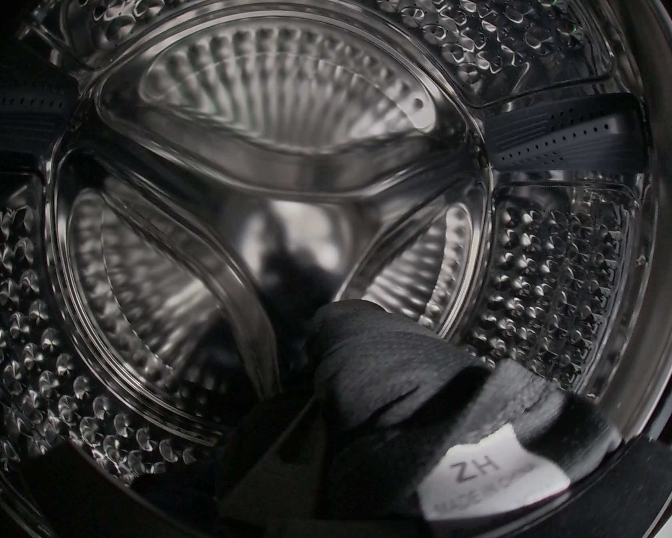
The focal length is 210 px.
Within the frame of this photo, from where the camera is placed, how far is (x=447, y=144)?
0.611ft

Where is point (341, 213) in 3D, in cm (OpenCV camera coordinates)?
(0.4, -4.3, 15.8)

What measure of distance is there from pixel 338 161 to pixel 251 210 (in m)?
0.075

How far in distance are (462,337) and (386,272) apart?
0.572 ft

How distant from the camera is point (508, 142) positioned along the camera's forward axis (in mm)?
147

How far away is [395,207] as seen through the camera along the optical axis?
0.579ft

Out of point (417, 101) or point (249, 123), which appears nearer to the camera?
point (249, 123)

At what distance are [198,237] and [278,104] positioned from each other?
0.118 meters

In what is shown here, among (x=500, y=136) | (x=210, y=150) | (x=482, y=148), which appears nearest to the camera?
(x=210, y=150)

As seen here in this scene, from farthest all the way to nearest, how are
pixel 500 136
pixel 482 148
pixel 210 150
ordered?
pixel 482 148 > pixel 500 136 > pixel 210 150

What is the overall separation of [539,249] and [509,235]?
4.2 cm

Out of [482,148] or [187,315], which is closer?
[187,315]

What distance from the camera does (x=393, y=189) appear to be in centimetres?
17.3

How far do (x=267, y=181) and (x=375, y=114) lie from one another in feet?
0.383

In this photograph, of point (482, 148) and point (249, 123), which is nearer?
point (249, 123)

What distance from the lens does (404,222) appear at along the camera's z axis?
0.186 m

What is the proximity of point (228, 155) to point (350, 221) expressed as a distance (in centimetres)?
10.5

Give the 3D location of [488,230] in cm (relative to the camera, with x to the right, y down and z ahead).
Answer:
(19.9, -5.2, 23.1)

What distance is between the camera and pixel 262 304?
0.487 feet

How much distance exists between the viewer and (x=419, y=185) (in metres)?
0.183

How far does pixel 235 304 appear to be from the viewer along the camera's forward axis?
145mm

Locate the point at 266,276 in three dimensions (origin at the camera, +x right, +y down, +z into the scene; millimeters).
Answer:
(-51, 5, 149)

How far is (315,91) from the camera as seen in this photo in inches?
5.64
